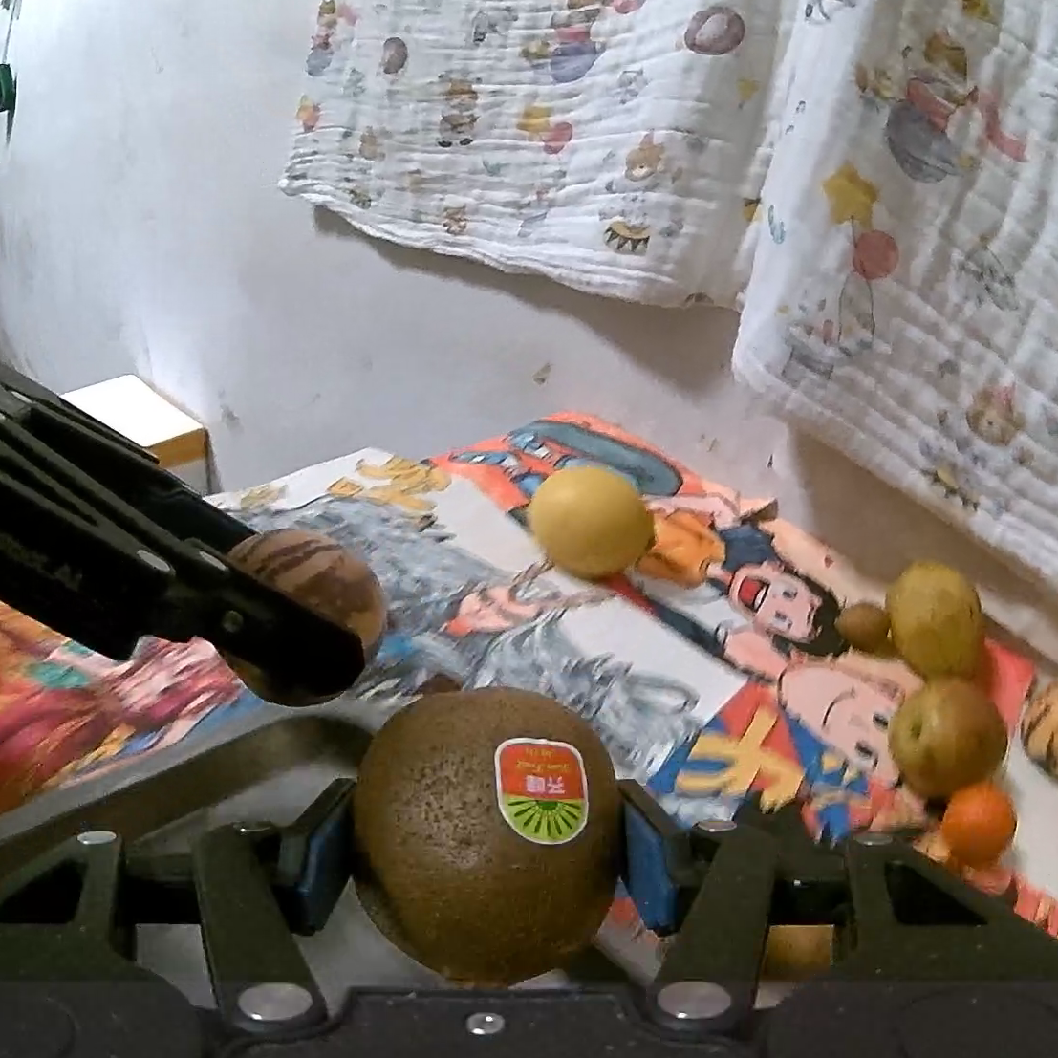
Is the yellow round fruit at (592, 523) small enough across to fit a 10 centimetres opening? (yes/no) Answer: Yes
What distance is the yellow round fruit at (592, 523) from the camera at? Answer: 34 centimetres
